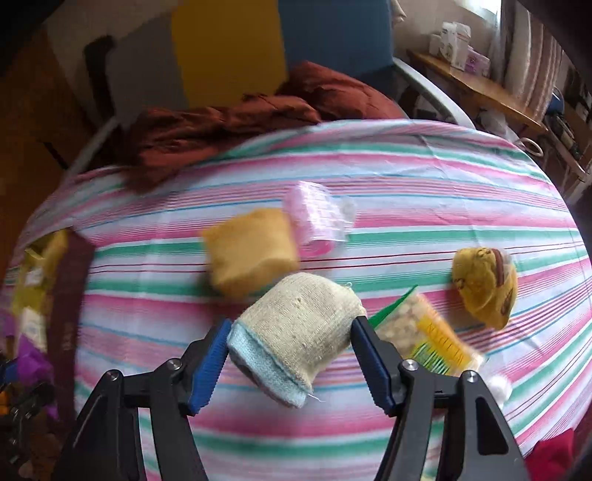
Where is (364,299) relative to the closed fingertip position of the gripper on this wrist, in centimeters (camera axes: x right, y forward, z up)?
(6.0, 5.0, 0.2)

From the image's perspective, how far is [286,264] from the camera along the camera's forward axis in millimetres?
173

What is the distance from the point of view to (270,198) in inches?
9.37

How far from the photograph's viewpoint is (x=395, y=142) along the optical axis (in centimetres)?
26.4

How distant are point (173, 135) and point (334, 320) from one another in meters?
0.306

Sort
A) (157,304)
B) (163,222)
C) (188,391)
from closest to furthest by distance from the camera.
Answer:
(188,391) < (157,304) < (163,222)

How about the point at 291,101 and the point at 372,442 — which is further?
the point at 291,101

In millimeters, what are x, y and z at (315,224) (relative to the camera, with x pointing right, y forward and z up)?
(20, 180, 27)

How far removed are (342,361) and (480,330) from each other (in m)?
0.137

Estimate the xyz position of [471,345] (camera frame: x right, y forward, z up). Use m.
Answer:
(0.162, 0.144, -0.078)

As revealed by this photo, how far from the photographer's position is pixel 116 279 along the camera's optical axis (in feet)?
0.688

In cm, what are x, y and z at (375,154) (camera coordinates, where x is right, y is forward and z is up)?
(10.9, 25.5, 13.3)

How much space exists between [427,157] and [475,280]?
19.7 cm

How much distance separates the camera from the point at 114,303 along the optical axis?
19.6 cm

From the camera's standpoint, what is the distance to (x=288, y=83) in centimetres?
42.2

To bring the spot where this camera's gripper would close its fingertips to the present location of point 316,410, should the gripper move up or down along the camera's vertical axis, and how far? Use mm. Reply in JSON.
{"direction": "down", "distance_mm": 77}

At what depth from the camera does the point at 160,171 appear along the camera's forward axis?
240 millimetres

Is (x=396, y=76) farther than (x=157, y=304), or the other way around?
(x=396, y=76)

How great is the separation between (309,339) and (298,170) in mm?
202

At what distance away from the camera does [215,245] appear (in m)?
0.179

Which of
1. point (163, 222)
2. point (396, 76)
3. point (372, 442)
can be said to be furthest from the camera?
point (396, 76)

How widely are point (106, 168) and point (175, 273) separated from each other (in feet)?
1.212

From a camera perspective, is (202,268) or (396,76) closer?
(202,268)

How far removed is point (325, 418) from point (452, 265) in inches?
6.56

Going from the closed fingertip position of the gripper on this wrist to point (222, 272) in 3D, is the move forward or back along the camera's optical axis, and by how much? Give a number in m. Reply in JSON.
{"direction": "forward", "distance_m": 0.037}

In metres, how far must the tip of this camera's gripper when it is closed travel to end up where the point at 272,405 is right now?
0.078

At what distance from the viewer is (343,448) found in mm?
123
